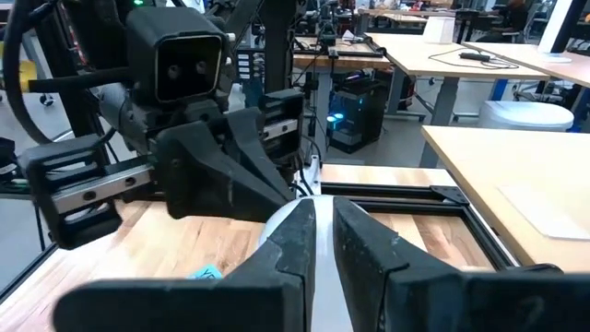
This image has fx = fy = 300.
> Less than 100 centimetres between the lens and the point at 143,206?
yep
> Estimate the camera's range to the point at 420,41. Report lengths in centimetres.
About 235.7 centimetres from the camera.
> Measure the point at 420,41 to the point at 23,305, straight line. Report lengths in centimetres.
Estimated: 265.1 centimetres.
